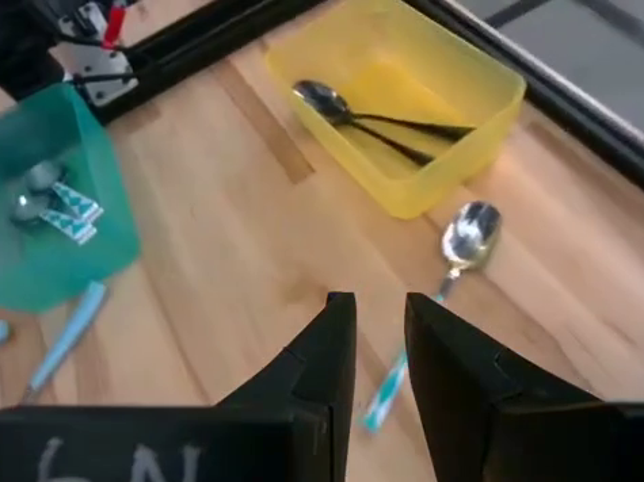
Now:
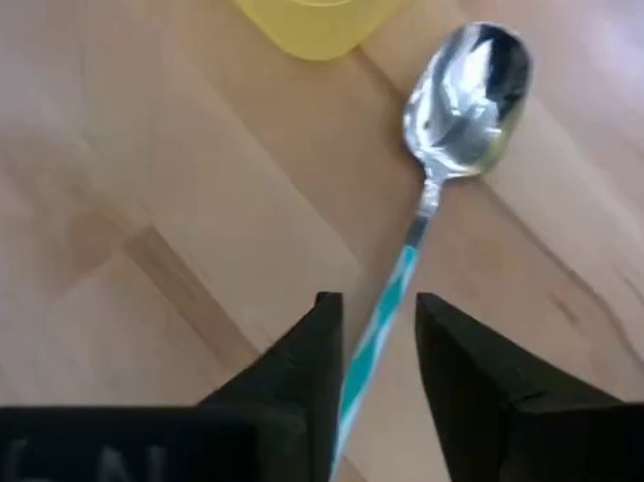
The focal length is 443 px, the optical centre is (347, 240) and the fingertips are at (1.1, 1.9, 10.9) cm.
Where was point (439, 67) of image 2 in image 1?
[456, 218]
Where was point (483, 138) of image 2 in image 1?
[475, 248]
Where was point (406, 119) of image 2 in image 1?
[442, 241]
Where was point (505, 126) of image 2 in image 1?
[489, 244]
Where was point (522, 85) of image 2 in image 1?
[493, 226]
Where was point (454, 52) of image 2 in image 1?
[463, 211]
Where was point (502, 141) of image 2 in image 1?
[487, 251]
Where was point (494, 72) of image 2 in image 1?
[478, 220]
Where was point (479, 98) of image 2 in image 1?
[472, 230]
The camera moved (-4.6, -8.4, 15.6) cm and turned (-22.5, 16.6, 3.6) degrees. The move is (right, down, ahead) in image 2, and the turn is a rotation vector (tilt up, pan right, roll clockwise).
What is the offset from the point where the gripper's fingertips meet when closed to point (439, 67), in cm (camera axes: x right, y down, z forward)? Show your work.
In image 1: (456, 218)
Lens distortion: small
With the camera's turn undone = (456, 218) rotated by (22.5, -16.6, -3.6) degrees = (321, 29)
Disparity in x = 321 - 439 = -118 px
Pixels from centre = 321 - 347 = -26 px
Depth = (focal length * move right - pixels from centre * move ahead) / disparity = (443 * (-4.6) - (-26) * 15.6) / (-118) = (-2037.8 - (-405.6)) / (-118) = -1632.2 / (-118) = 13.8 cm
Right of the camera = (x - centre x) * depth / focal length = (439 - 347) * 13.8 / 443 = 2.9 cm
Down from the camera = (y - centre y) * depth / focal length = (67 - 240) * 13.8 / 443 = -5.4 cm
From the fingertips = (right, down, depth) - fingertips = (2.9, -5.4, 13.8) - (1.1, 1.9, 10.9) = (1.8, -7.3, 2.9) cm
Between the fingers? no
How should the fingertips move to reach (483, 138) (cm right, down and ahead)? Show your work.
In image 1: (475, 248)
Lens distortion: small
With the camera's turn undone = (475, 248) rotated by (22.5, -16.6, -3.6) degrees = (341, 64)
Disparity in x = 341 - 483 = -142 px
Pixels from centre = 341 - 347 = -6 px
Depth = (focal length * move right - pixels from centre * move ahead) / disparity = (443 * (-4.6) - (-6) * 15.6) / (-142) = (-2037.8 - (-93.6)) / (-142) = -1944.2 / (-142) = 13.7 cm
Right of the camera = (x - centre x) * depth / focal length = (483 - 347) * 13.7 / 443 = 4.2 cm
Down from the camera = (y - centre y) * depth / focal length = (138 - 240) * 13.7 / 443 = -3.2 cm
From the fingertips = (right, down, depth) - fingertips = (4.2, -3.2, 13.7) - (1.1, 1.9, 10.9) = (3.1, -5.1, 2.8) cm
Between the fingers? no
